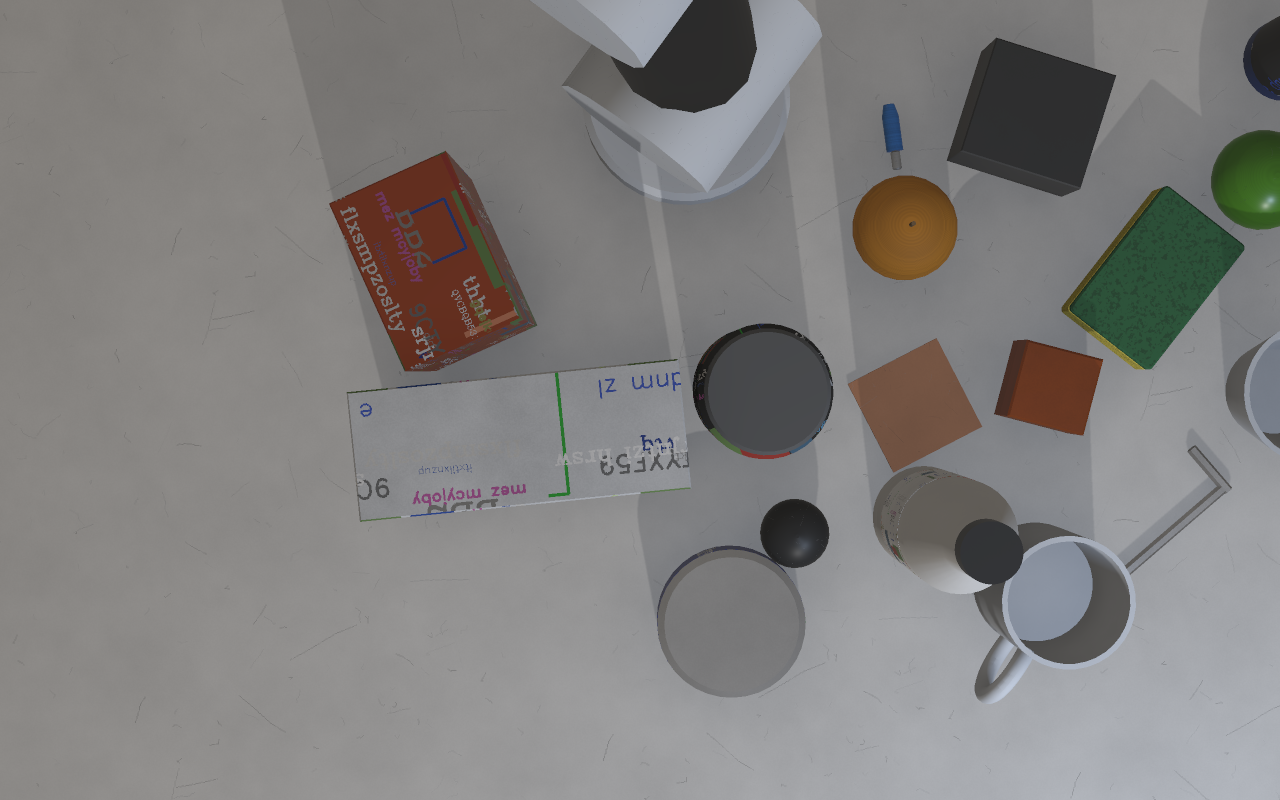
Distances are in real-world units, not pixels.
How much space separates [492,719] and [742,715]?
14.7 centimetres

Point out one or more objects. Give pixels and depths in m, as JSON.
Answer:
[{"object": "box", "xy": [433, 264], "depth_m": 1.030}, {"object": "ball", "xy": [794, 533], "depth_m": 1.153}]

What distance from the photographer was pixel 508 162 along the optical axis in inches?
46.81

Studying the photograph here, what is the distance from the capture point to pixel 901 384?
1.19 metres

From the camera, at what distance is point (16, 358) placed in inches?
46.89

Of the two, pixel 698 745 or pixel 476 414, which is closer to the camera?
pixel 476 414

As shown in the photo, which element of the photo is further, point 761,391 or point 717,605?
point 717,605

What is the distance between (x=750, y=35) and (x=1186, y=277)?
1.150 feet

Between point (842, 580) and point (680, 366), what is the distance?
15.8 centimetres

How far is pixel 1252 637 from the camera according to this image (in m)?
1.19

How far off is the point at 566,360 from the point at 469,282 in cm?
17.1

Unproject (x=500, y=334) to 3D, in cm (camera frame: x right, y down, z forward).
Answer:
(-7.5, -3.5, 109.5)

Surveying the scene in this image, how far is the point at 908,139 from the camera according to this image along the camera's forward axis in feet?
3.90

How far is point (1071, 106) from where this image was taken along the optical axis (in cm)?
113.6

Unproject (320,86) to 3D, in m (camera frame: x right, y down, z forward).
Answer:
(-0.187, -0.184, 1.188)

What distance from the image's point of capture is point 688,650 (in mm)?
1158

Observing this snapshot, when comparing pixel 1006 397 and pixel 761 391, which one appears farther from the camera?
pixel 1006 397

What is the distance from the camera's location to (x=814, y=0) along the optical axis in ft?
3.90
